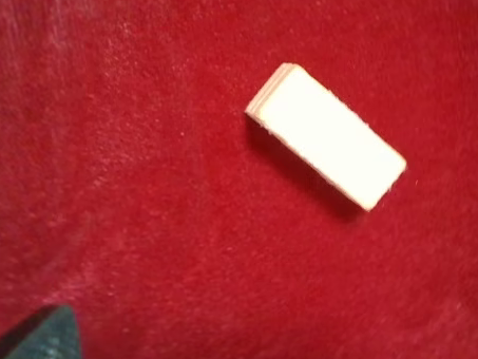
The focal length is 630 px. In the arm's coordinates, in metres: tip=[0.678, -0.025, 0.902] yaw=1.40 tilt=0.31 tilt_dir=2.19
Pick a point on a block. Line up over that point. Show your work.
Block: at (294, 108)
Where the gripper would land: (244, 169)
Offset right in the image ≈ 0.017 m
Offset up in the image ≈ 0.029 m
Image right, in the arm's axes = (cos(yaw), sin(yaw)) = (cos(1.40), sin(1.40)) = (0.170, 0.985)
Image up, in the arm's axes = (-sin(yaw), cos(yaw)) = (-0.985, 0.170)
Move = offset right × image right + offset up × image up = 0.017 × (0.170, 0.985) + 0.029 × (-0.985, 0.170) = (-0.026, 0.022) m
Target = tip + move = (0.678, -0.025) + (-0.026, 0.022) = (0.652, -0.003) m
Distance to move = √((-0.026)² + 0.022²) = 0.034 m
Lined up before the move (within 0.02 m)? 0.034 ≥ 0.02, so no
